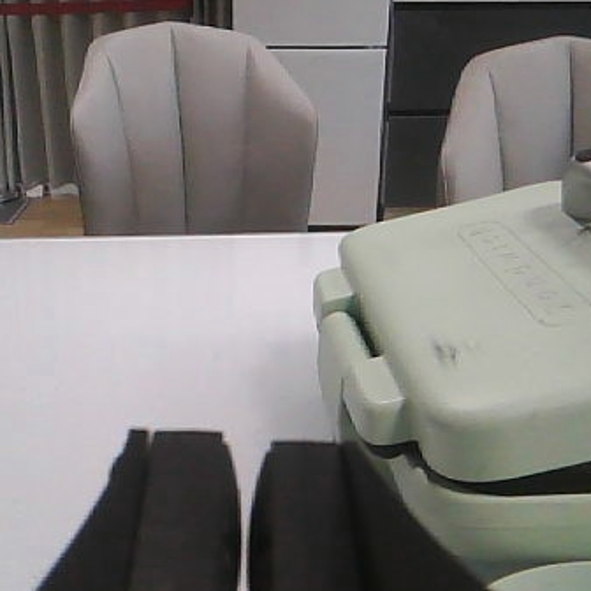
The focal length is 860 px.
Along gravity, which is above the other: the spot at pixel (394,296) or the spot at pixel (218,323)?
the spot at pixel (394,296)
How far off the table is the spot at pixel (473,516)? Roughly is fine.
5 cm
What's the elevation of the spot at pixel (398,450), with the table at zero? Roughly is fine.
6 cm
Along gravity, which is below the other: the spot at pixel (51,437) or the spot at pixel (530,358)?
the spot at pixel (51,437)
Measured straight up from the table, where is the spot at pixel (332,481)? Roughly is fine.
21 cm
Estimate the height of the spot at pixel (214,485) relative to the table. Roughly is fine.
21 cm
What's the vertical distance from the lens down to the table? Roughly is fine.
26 cm
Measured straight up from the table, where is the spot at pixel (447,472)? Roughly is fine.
7 cm
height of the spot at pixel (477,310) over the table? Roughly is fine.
11 cm
